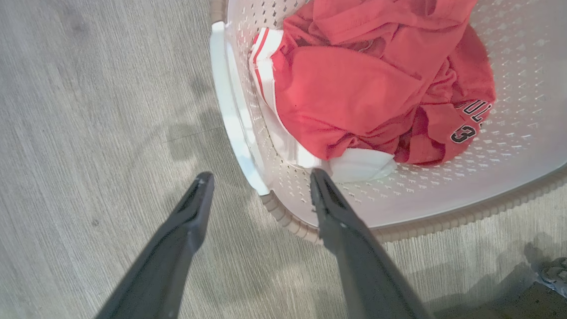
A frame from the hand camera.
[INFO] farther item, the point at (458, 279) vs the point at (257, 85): point at (458, 279)
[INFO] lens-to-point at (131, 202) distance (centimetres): 32.6
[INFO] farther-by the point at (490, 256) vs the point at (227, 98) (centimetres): 24.4
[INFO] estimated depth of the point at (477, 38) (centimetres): 26.0
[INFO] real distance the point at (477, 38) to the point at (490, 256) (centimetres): 33.2
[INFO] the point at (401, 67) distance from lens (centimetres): 25.1
